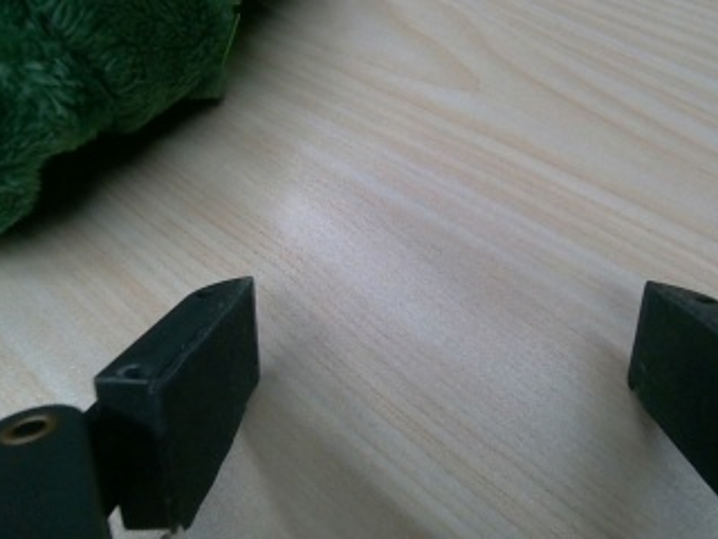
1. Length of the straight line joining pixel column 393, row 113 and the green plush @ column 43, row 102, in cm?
They're about 8.4 centimetres apart.
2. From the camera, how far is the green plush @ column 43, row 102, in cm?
Roughly 10.7 centimetres.
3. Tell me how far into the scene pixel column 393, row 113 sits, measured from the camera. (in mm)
It's about 142 millimetres away.
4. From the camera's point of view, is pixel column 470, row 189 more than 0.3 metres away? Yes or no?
no
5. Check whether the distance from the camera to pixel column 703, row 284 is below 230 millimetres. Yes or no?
yes
